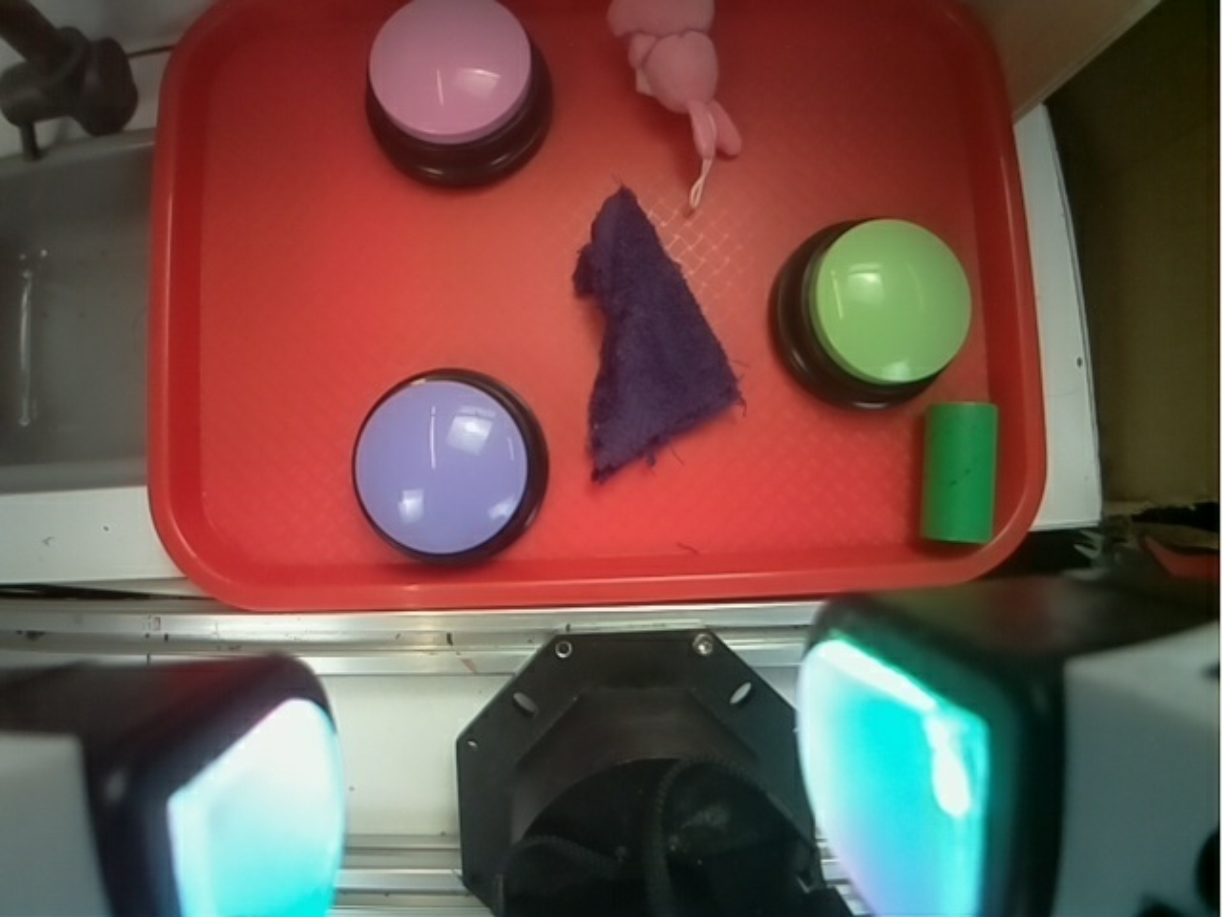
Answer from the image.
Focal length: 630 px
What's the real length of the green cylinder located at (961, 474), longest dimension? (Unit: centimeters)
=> ~6.3 cm
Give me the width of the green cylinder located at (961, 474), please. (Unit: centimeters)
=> ~3.1 cm
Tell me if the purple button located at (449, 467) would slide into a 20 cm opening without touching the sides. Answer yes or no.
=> Yes
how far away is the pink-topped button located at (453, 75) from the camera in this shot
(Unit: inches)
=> ~10.4 in
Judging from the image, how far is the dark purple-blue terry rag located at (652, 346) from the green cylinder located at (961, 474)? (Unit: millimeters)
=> ~149 mm
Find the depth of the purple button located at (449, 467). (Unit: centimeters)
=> ~25.7 cm
